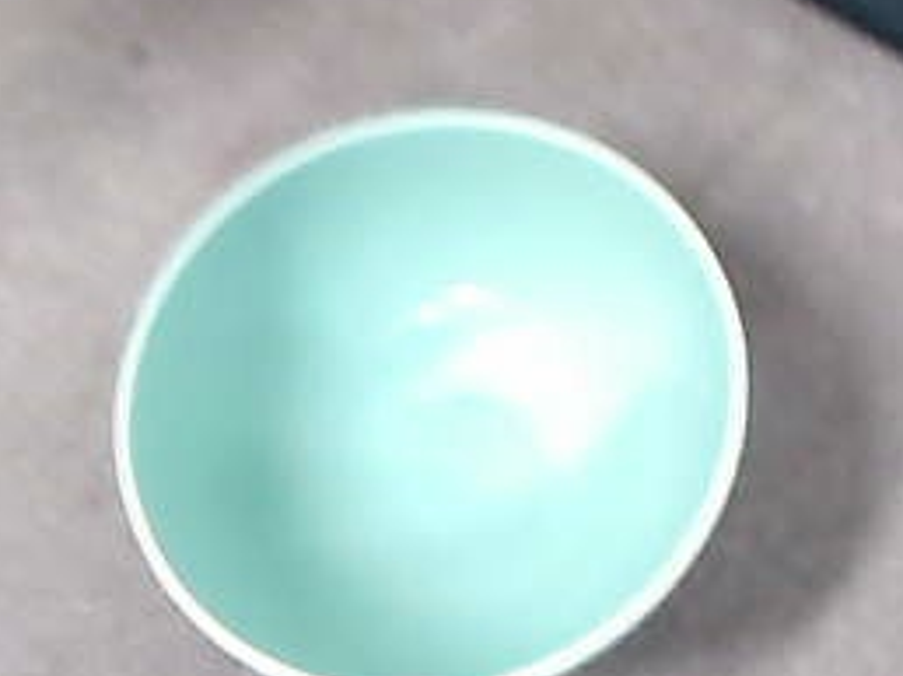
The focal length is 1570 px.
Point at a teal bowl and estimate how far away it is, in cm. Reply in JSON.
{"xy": [432, 376], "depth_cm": 35.5}
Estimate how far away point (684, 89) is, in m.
0.364
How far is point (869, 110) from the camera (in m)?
0.347
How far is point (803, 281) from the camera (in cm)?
33.9
